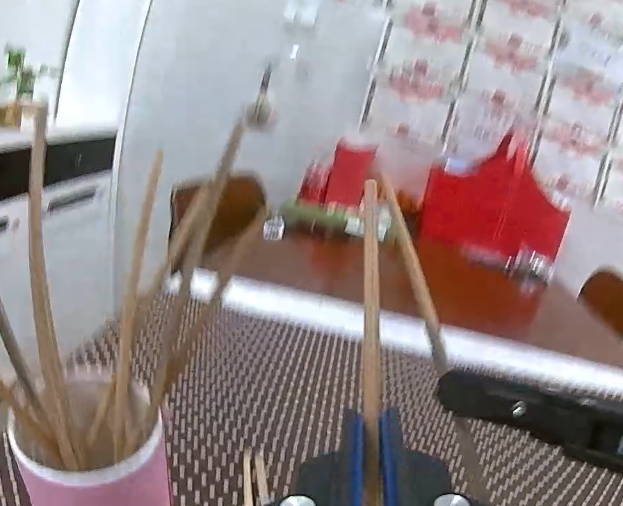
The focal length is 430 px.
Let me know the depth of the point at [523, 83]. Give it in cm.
About 111.1 centimeters.
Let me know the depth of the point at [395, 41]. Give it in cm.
About 115.5 centimeters.
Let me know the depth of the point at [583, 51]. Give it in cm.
About 103.6 centimeters.
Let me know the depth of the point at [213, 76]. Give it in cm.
About 127.7 centimeters.
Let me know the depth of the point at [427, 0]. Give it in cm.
About 110.1 centimeters.
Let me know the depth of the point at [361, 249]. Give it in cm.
About 88.9 centimeters.
